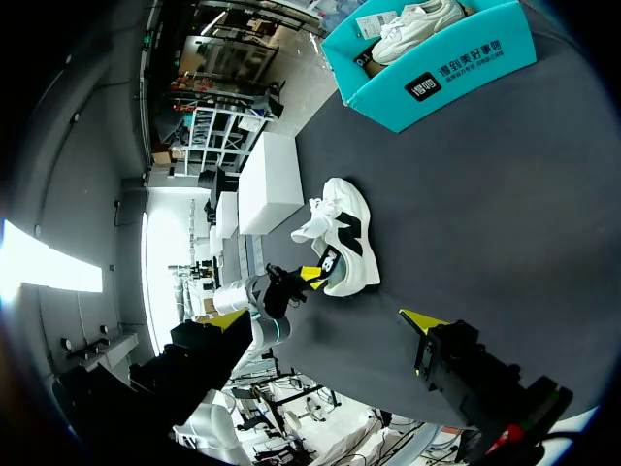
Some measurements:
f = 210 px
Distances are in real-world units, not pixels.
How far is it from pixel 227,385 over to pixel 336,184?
2.157 m

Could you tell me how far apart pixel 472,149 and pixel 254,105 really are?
3.459 m

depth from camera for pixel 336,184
0.481 m

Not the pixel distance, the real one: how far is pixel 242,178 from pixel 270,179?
0.348 m

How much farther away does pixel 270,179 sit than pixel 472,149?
0.374 m

